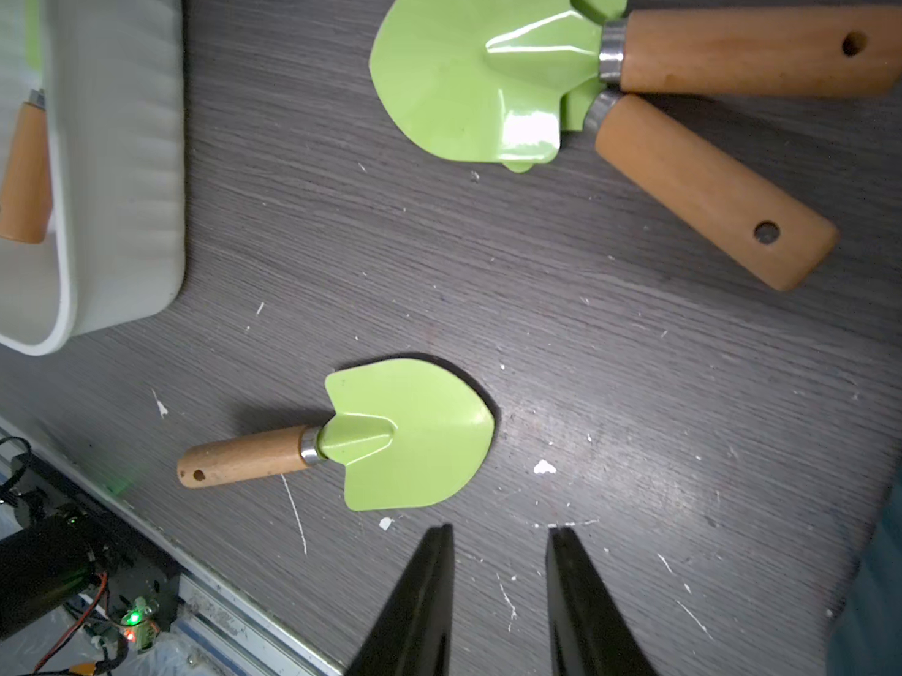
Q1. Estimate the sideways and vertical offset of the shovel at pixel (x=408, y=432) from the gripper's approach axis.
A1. Left by 5.2 cm, down by 5.7 cm.

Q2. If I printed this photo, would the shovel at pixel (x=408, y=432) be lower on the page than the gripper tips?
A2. No.

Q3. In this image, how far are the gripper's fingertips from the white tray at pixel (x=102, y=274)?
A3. 24.3 cm.

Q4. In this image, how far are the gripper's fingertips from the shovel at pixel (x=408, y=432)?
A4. 12.5 cm.

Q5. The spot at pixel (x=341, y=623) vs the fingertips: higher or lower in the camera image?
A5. Lower.

